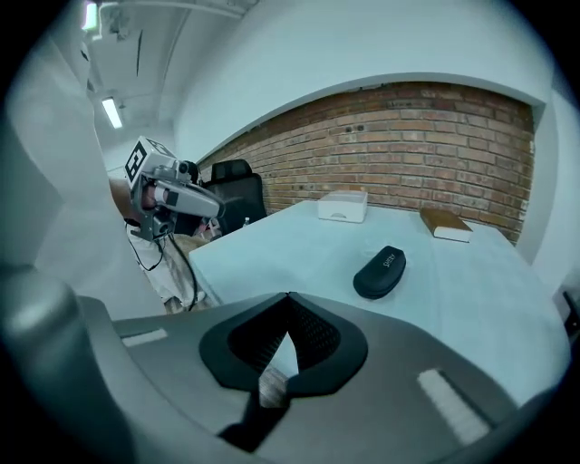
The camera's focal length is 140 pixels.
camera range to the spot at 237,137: 129.5 cm
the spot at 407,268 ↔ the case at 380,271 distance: 13.1 cm
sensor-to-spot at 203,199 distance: 15.9 cm
